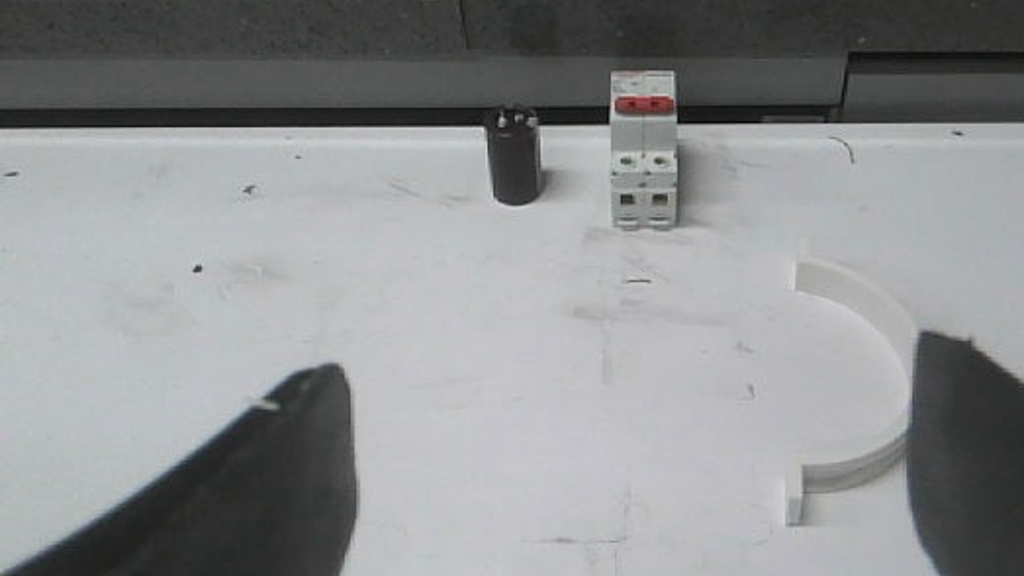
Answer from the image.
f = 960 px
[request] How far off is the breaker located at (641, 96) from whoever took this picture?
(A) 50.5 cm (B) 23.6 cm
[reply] A
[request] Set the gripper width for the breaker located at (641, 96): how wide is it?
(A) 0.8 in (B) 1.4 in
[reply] B
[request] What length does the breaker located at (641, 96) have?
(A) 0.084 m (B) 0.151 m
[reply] A
